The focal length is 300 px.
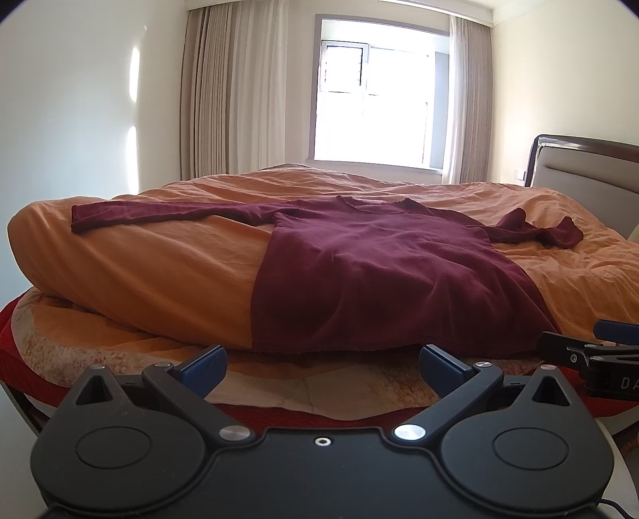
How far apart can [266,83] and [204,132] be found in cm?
79.3

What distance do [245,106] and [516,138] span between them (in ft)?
8.53

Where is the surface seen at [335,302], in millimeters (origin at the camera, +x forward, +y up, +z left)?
(305, -28, -13)

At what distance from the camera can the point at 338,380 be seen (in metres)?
0.30

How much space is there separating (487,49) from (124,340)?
3.67m

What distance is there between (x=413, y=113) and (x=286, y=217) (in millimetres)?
3523

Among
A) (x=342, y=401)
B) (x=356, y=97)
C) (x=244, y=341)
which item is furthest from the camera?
(x=356, y=97)

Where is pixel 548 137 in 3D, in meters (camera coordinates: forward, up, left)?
(1.483, 0.965, -1.586)

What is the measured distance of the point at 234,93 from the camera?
249.8 cm

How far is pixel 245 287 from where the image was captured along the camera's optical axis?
1.071ft

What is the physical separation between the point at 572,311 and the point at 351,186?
2.421ft

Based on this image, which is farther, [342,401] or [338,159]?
[338,159]

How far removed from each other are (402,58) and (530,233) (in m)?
3.59

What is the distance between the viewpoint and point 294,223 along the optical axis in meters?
0.51

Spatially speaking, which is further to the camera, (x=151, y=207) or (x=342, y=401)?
(x=151, y=207)

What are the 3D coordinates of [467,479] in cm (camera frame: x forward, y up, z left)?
(4.2, -3.9, -2.7)

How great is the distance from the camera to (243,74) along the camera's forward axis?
2.42 m

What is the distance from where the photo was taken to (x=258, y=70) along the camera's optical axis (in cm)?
240.0

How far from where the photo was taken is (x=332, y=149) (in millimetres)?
3298

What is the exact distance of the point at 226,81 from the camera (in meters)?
2.44

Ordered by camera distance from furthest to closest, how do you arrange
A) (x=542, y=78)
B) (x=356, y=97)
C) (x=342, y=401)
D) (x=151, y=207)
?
(x=356, y=97) > (x=542, y=78) > (x=151, y=207) > (x=342, y=401)

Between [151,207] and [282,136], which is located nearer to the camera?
[151,207]

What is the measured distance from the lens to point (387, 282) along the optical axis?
0.32 meters
